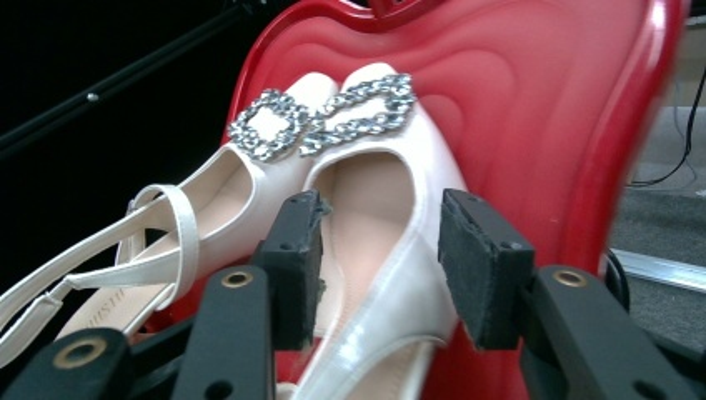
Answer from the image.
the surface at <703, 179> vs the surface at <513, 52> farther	surface at <703, 179>
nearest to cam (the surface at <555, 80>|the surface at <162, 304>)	surface at <555, 80>
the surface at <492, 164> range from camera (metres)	0.166
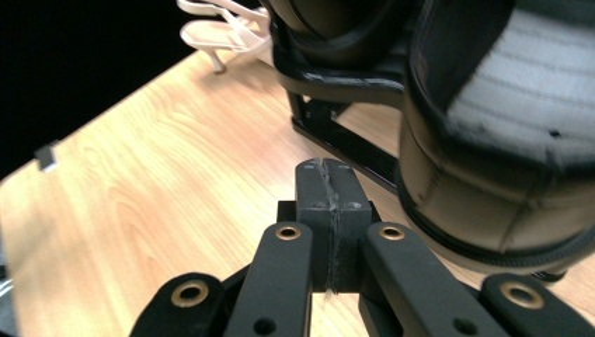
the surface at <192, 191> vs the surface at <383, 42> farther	surface at <192, 191>
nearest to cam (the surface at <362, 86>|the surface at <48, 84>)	surface at <362, 86>
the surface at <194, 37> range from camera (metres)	0.385
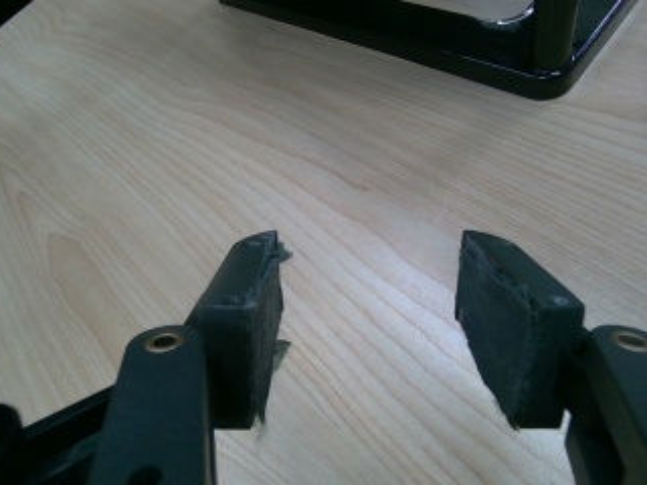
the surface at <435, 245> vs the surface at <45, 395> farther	surface at <45, 395>
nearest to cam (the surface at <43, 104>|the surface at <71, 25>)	surface at <43, 104>
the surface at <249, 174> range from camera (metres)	0.237
